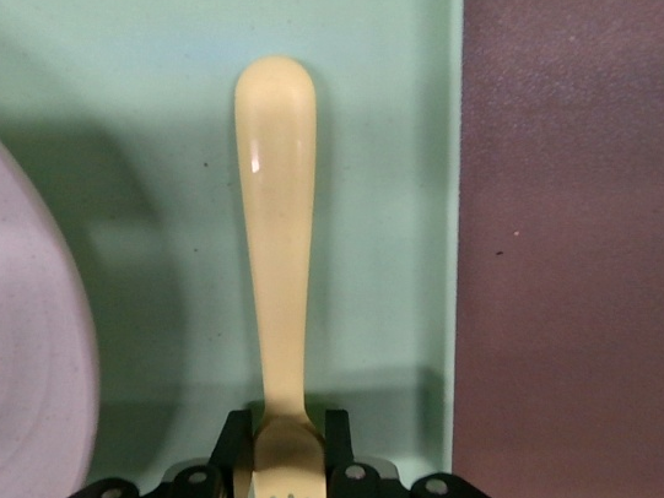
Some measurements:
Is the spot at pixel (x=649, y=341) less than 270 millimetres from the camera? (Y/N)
Y.
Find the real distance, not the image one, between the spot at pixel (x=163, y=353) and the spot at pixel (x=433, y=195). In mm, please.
Approximately 97 millimetres.
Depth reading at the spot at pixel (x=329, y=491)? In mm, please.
Approximately 114 millimetres.
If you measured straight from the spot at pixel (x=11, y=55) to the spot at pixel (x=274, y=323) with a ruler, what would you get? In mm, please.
Approximately 103 millimetres.
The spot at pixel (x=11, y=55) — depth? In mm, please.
Approximately 127 millimetres.
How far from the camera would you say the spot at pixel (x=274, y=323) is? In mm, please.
Approximately 137 millimetres.
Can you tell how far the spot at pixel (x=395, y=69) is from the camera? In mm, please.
Approximately 129 millimetres.
